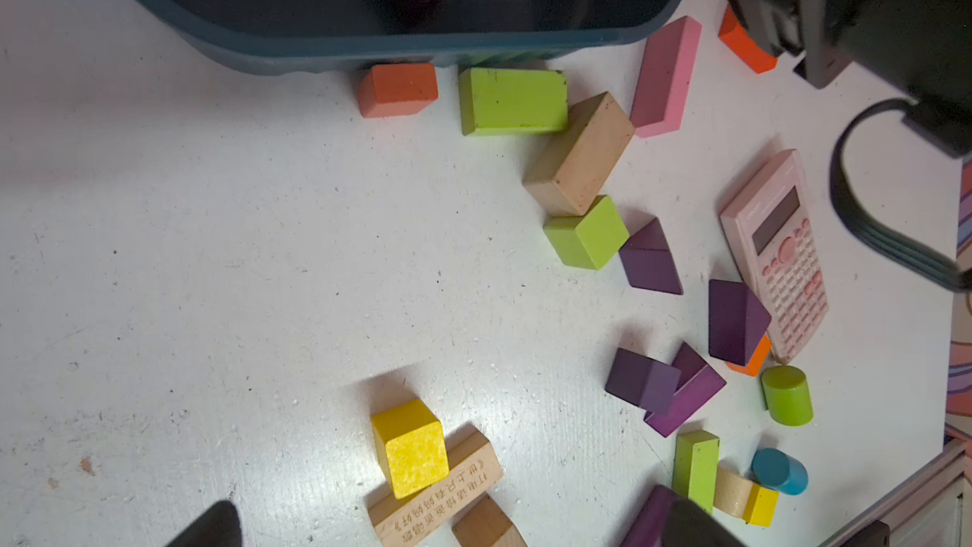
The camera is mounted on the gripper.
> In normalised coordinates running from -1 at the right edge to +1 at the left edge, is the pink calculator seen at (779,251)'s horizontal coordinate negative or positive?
negative
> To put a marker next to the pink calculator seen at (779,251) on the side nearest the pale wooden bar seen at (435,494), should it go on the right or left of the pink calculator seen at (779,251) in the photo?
left
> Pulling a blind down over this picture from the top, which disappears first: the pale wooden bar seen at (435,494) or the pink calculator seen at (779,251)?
the pink calculator
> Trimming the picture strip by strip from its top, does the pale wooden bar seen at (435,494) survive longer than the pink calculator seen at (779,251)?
yes
